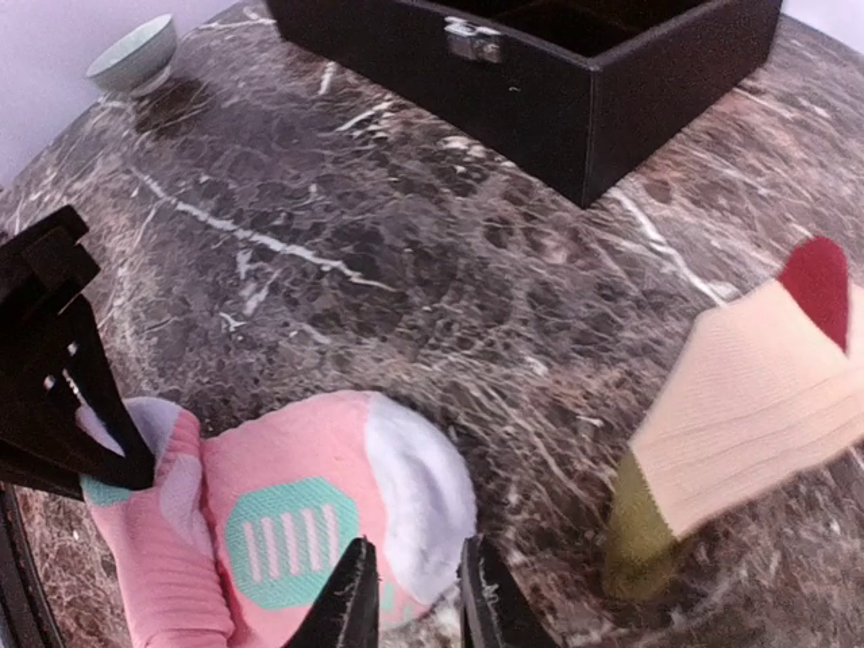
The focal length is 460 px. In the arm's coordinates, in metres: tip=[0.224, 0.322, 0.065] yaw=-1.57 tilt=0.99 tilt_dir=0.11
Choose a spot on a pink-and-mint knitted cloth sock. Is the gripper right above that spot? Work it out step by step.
Pink-and-mint knitted cloth sock: at (226, 550)
Where the gripper would land: (442, 563)
Gap right in the image ~ -0.078 m
Gap up in the image ~ 0.000 m
Image right, in the arm's axes = (cos(yaw), sin(yaw)) = (cos(-1.57), sin(-1.57)) = (0.001, -1.000)
Image up, in the arm's axes = (-sin(yaw), cos(yaw)) = (1.000, 0.001)
Move = gap right * image right + gap up * image up = -0.078 * (0.001, -1.000) + 0.000 * (1.000, 0.001) = (0.000, 0.078) m
Goal = tip + move = (0.224, 0.322) + (0.000, 0.078) = (0.224, 0.400) m
Length of the move = sqrt(0.000**2 + 0.078**2) = 0.078 m
Lined up (within 0.02 m)? 0.078 >= 0.02, so no
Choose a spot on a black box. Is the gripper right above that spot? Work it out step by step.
Black box: at (574, 87)
Where the gripper would land: (442, 563)
Gap right in the image ~ 0.060 m
Gap up in the image ~ 0.149 m
Image right, in the arm's axes = (cos(yaw), sin(yaw)) = (cos(-1.57), sin(-1.57)) = (0.001, -1.000)
Image up, in the arm's axes = (-sin(yaw), cos(yaw)) = (1.000, 0.001)
Move = gap right * image right + gap up * image up = 0.060 * (0.001, -1.000) + 0.149 * (1.000, 0.001) = (0.149, -0.060) m
Goal = tip + move = (0.224, 0.322) + (0.149, -0.060) = (0.373, 0.262) m
Length of the move = sqrt(0.149**2 + (-0.060)**2) = 0.161 m
Lined up (within 0.02 m)? 0.161 >= 0.02, so no
